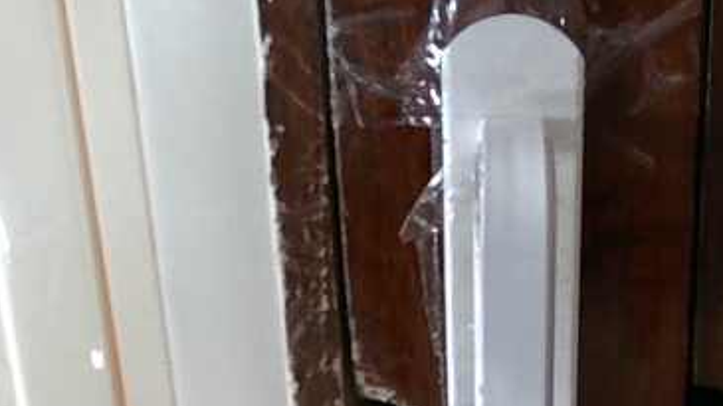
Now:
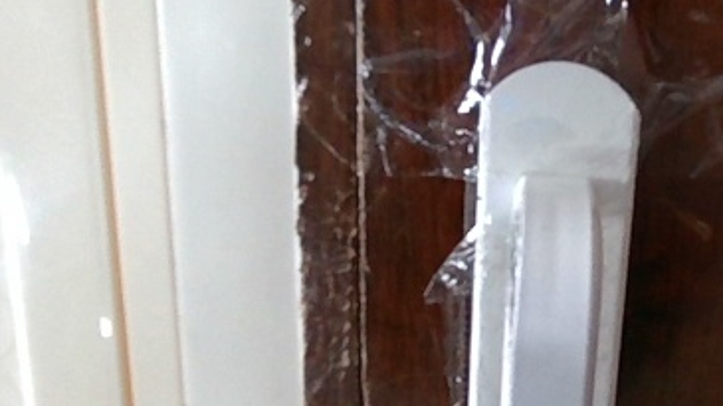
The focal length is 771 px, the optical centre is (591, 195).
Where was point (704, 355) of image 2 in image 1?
[662, 279]
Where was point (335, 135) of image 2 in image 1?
[301, 87]
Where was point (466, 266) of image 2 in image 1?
[436, 204]
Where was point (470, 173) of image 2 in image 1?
[435, 120]
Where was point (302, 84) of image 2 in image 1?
[266, 40]
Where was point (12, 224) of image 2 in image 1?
out of view
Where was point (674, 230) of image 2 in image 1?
[626, 162]
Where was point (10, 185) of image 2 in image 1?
out of view
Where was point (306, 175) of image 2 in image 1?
[276, 127]
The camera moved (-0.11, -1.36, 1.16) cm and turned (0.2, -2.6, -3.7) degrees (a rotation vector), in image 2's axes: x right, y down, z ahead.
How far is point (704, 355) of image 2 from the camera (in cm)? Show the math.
In image 1: (662, 279)
Lens distortion: small
With the camera's turn undone = (662, 279) rotated by (-0.2, 2.6, 3.7) degrees = (692, 288)
Parallax in y = 288 - 355 = -67 px
Pixels from centre = 288 - 195 = 93 px
Depth = (focal length · move down - pixels from centre · move ahead) / parallax = (771 · (-1.36) - 93 · 1.16) / (-67) = (-1048.56 - 107.88) / (-67) = -1156.44 / (-67) = 17.3 cm
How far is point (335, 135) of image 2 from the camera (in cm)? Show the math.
In image 1: (301, 87)
Lens distortion: small
With the camera's turn undone = (301, 87) rotated by (-0.2, 2.6, 3.7) degrees = (348, 74)
Parallax in y = 74 - 135 = -61 px
Pixels from centre = 74 - 195 = -121 px
Depth = (focal length · move down - pixels from centre · move ahead) / parallax = (771 · (-1.36) - (-121) · 1.16) / (-61) = (-1048.56 - (-140.36)) / (-61) = -908.2 / (-61) = 14.9 cm
